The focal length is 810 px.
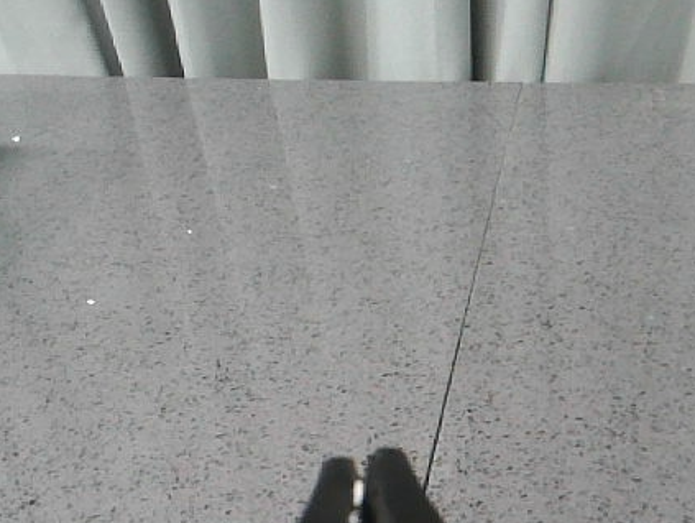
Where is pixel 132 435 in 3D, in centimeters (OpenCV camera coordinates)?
(-10.1, 8.1, 37.9)

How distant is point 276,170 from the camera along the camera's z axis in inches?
23.33

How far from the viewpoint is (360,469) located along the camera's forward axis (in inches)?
12.90

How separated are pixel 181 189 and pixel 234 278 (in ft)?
0.425

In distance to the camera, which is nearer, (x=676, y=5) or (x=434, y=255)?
(x=434, y=255)

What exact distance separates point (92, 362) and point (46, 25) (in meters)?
0.469

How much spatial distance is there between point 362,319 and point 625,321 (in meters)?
0.136

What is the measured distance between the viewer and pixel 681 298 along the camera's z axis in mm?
425

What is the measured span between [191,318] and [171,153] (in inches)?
8.68

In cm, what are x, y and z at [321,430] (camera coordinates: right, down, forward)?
(-1.2, 7.8, 37.0)

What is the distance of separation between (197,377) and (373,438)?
102 millimetres

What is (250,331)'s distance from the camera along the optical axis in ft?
1.431

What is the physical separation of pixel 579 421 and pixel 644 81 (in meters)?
0.410

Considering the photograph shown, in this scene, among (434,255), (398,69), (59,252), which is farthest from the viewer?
(398,69)

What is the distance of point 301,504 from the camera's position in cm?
33.6

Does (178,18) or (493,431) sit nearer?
(493,431)

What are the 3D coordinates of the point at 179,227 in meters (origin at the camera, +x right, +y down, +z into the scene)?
(-0.110, -0.022, 0.536)

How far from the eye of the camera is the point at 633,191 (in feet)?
1.709

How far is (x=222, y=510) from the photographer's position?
0.336 meters

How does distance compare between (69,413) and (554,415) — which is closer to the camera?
(554,415)

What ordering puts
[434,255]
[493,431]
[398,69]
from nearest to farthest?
[493,431] < [434,255] < [398,69]

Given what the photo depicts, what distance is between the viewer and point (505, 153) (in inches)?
22.86

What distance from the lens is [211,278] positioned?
1.582 feet
